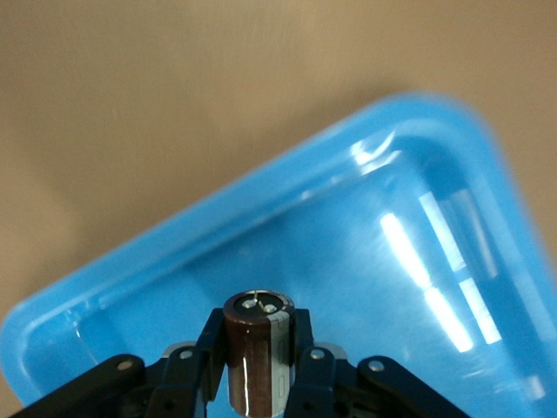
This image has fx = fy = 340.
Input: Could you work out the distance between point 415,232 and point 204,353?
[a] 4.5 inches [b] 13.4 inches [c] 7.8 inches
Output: [a] 4.5 inches
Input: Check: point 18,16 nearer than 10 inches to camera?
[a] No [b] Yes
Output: [b] Yes
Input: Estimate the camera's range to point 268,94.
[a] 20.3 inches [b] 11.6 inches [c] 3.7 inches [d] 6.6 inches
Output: [d] 6.6 inches
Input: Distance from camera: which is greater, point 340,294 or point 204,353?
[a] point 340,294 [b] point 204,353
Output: [a] point 340,294
